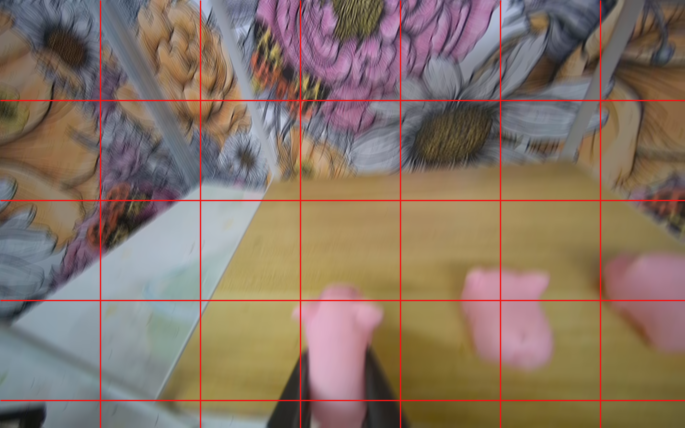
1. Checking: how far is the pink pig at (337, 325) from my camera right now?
8.5 centimetres.
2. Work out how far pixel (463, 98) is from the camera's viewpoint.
33.5 centimetres.
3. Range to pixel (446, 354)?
11.5 centimetres.
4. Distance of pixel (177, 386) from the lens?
12.1 centimetres.
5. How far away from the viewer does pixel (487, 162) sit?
37.3 centimetres.
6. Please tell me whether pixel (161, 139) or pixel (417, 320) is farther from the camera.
Pixel (161, 139).
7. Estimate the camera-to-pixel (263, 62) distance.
42.3 centimetres.
